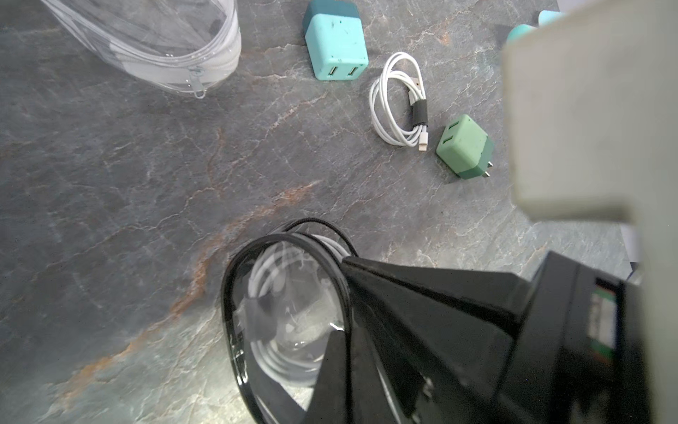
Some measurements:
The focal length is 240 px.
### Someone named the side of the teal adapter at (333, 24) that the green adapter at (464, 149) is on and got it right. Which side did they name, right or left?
Right.

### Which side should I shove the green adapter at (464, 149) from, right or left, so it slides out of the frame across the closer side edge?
Left.

